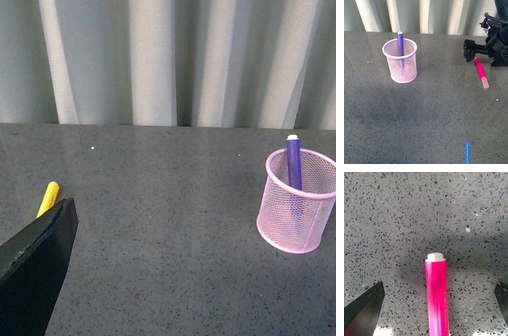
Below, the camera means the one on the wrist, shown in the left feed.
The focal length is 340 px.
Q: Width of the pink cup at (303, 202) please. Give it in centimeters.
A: 7.6
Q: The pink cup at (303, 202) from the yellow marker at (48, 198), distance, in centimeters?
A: 32.6
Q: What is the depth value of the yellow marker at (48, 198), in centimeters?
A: 45.4
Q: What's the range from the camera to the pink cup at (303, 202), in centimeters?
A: 35.4
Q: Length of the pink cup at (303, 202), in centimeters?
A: 12.5
